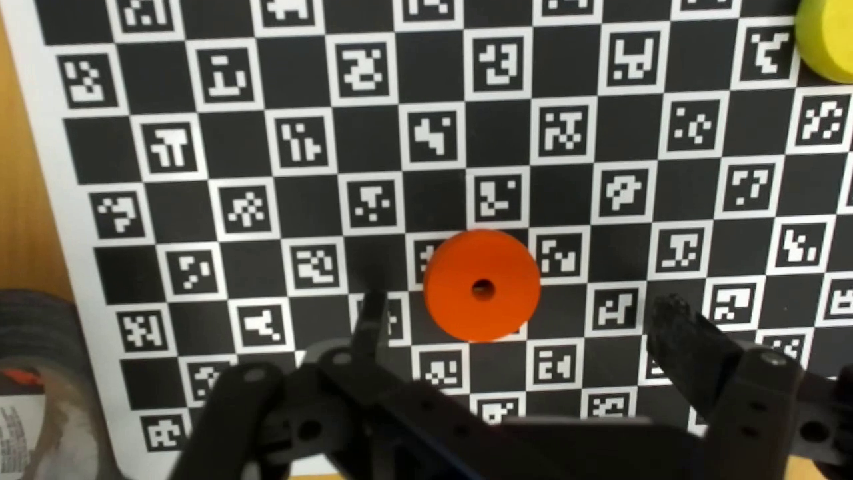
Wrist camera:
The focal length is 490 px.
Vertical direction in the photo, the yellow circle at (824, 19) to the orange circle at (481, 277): down.
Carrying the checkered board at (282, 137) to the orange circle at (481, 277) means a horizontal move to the right in the frame.
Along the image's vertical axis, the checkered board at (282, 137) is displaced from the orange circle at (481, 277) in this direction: up.
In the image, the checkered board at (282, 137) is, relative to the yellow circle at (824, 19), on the left.
